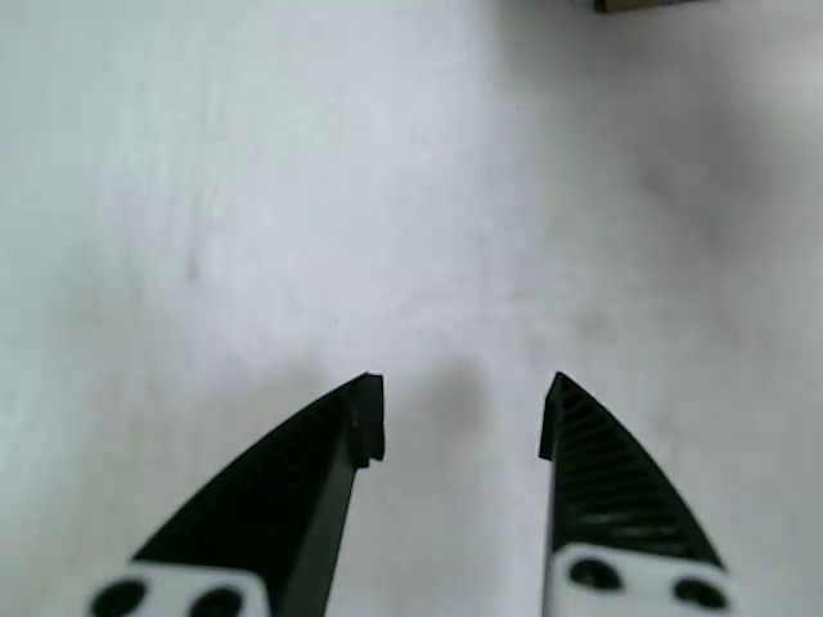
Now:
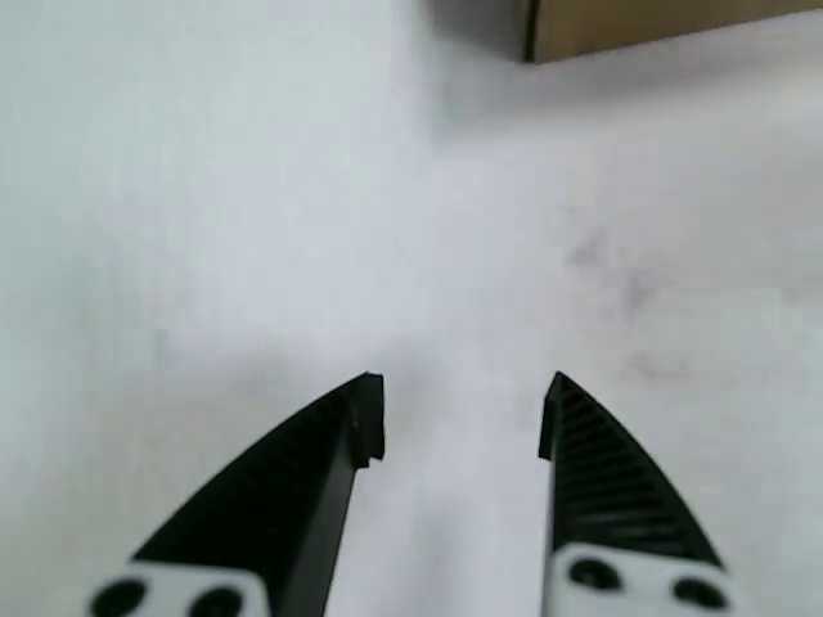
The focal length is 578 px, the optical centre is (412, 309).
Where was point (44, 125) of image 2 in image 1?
[81, 51]
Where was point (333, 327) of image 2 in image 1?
[366, 272]
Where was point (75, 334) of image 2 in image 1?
[89, 261]
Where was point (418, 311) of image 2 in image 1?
[459, 262]
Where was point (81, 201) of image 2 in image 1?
[111, 127]
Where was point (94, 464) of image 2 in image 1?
[94, 397]
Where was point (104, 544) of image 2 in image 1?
[96, 483]
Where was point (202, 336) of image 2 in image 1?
[224, 271]
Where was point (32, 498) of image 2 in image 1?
[24, 428]
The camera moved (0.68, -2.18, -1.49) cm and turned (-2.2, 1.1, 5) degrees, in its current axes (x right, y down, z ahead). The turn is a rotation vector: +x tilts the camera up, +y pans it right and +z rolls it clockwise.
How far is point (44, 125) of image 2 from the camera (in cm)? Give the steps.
In image 1: (81, 51)
Lens distortion: small
Without the rotation = (81, 51) rotated by (2.2, -1.1, -5) degrees = (37, 52)
Shift in y = 52 - 125 = -73 px
Pixels from centre = 52 - 309 = -257 px
Depth = (focal length * move down - pixels from centre * move ahead) / shift = (578 * (-2.18) - (-257) * (-1.49)) / (-73) = (-1260.04 - 382.93) / (-73) = -1642.97 / (-73) = 22.5 cm
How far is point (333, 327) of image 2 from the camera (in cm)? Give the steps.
In image 1: (366, 272)
Lens distortion: small
Without the rotation = (366, 272) rotated by (2.2, -1.1, -5) degrees = (351, 254)
Shift in y = 254 - 327 = -73 px
Pixels from centre = 254 - 309 = -55 px
Depth = (focal length * move down - pixels from centre * move ahead) / shift = (578 * (-2.18) - (-55) * (-1.49)) / (-73) = (-1260.04 - 81.95) / (-73) = -1341.99 / (-73) = 18.4 cm
